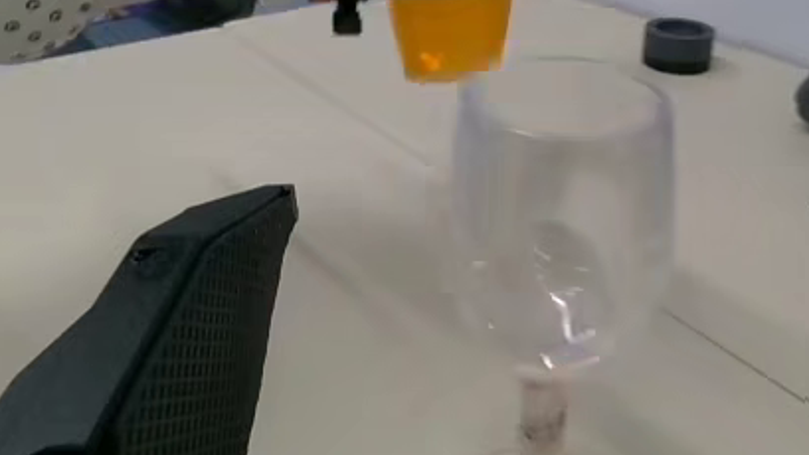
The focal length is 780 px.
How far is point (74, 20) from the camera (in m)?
0.32
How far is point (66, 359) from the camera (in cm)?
6.3
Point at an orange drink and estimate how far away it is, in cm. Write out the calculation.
Position in the image: (451, 30)
Endpoints: (397, 42), (507, 29)
Span in the image = sqrt((507 - 397)**2 + (42 - 29)**2) = 111 px
True span ~ 5.3 cm
Depth = focal length * true span / span in the image = 780 * 5.3 / 111 = 37.2 cm
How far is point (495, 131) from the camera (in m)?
0.20
